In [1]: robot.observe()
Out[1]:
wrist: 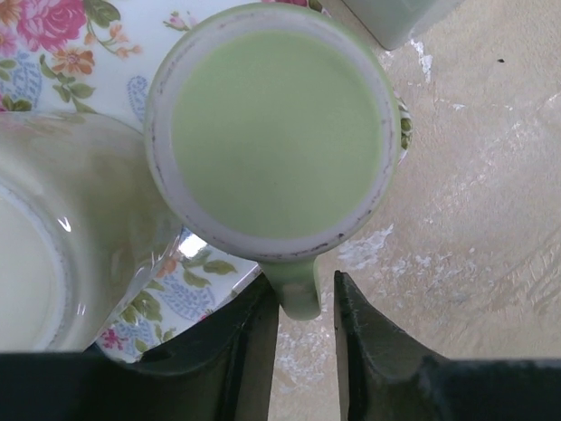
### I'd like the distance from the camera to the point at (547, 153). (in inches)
Around 7.5 inches

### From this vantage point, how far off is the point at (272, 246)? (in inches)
Around 3.6 inches

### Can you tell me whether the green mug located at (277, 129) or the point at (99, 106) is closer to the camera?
The green mug located at (277, 129)

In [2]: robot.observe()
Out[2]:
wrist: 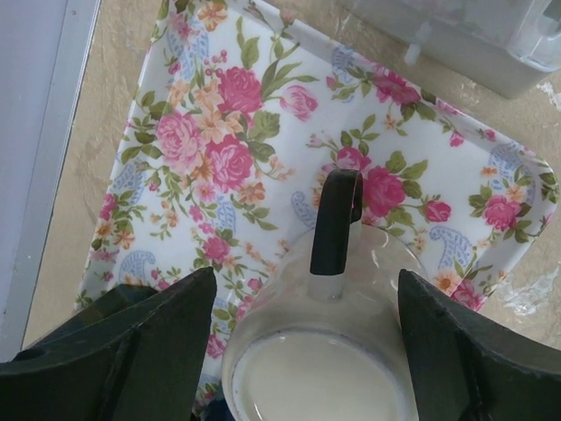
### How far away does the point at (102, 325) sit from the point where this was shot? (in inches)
Around 3.8 inches

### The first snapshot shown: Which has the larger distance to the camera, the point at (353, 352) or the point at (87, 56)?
The point at (87, 56)

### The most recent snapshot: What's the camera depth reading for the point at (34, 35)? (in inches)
Around 9.8 inches

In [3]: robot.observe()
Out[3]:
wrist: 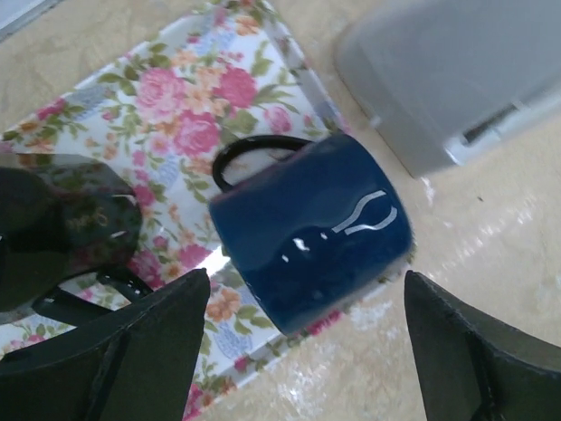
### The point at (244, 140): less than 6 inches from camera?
No

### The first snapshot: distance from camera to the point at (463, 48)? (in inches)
Around 7.1 inches

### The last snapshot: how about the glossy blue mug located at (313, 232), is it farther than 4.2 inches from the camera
Yes

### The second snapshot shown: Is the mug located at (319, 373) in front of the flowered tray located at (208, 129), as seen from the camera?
Yes

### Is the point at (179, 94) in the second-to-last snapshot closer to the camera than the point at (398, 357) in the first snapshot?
No

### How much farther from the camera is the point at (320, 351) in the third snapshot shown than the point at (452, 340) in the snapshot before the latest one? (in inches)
7.9 inches

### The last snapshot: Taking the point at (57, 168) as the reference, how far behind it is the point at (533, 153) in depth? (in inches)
Around 1.8 inches

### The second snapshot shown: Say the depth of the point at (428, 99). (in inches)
Around 6.6 inches

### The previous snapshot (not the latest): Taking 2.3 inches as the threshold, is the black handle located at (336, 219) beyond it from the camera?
Yes

